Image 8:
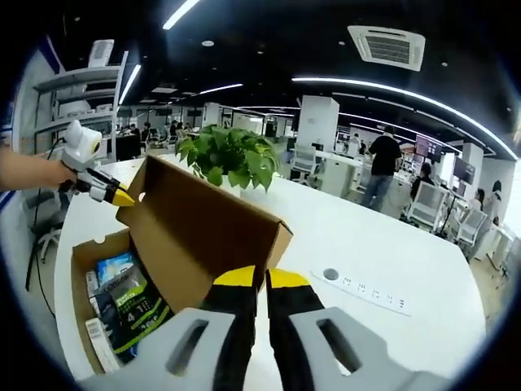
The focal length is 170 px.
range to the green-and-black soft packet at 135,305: 15.5 centimetres
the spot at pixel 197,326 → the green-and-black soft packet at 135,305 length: 21.9 centimetres
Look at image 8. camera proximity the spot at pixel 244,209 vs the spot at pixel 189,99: the spot at pixel 244,209
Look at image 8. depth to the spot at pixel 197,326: 5.0 centimetres
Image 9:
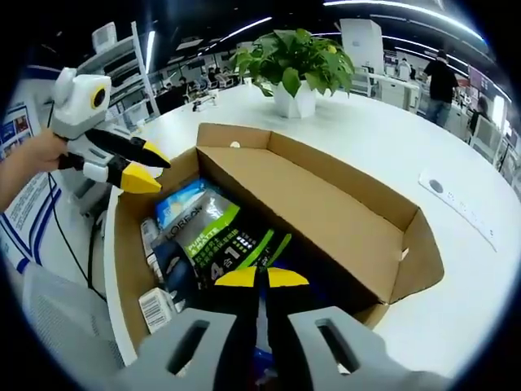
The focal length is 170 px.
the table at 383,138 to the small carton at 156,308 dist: 54.5 centimetres
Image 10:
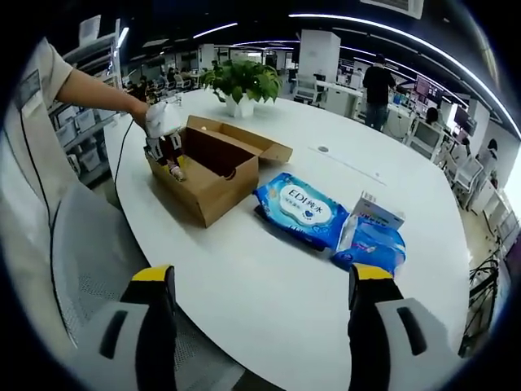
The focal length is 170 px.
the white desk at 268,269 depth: 25.9 centimetres
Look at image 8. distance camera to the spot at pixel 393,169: 195.4 centimetres
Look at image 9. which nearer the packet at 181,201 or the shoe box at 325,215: the shoe box
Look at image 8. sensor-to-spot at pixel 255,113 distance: 567.9 centimetres
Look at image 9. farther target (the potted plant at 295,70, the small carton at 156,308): the potted plant
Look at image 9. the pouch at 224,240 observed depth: 15.3 centimetres
